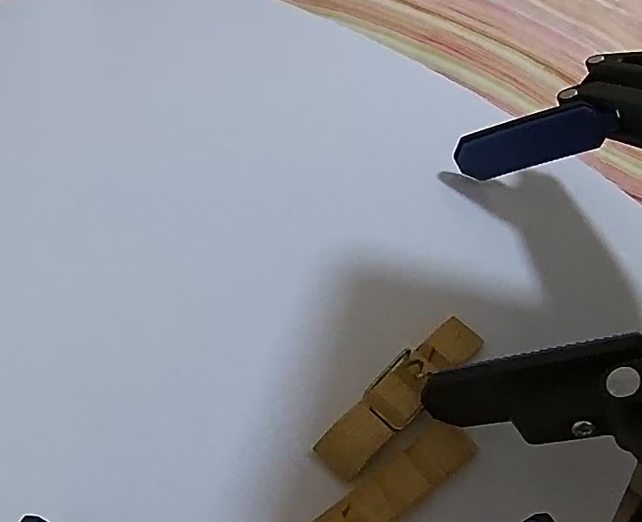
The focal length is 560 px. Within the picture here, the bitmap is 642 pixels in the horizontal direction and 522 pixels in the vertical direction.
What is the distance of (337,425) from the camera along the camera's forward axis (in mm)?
126

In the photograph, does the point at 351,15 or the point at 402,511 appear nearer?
the point at 402,511

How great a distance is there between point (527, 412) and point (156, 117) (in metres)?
0.167

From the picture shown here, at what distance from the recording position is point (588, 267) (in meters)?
0.189

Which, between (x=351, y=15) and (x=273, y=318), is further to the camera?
(x=351, y=15)

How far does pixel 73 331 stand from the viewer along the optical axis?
139 mm

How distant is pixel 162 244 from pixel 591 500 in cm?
14.3

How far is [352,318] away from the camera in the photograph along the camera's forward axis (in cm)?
15.6

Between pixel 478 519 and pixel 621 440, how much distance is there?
1.83 inches

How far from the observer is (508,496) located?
0.127 m

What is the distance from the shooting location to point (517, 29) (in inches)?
20.60

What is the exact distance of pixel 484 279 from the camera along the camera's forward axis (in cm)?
17.5

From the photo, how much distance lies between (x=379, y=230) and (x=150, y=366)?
0.085 metres

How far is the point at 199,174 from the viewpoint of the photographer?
0.186 meters

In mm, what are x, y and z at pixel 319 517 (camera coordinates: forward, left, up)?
(113, 0, -56)

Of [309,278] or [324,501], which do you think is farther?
[309,278]

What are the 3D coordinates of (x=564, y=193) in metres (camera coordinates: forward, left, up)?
(0.216, -0.100, 0.031)

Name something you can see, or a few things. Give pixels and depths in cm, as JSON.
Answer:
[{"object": "metal spring", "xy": [398, 389], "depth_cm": 13.3}, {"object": "white table", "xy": [7, 265], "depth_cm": 15.0}]
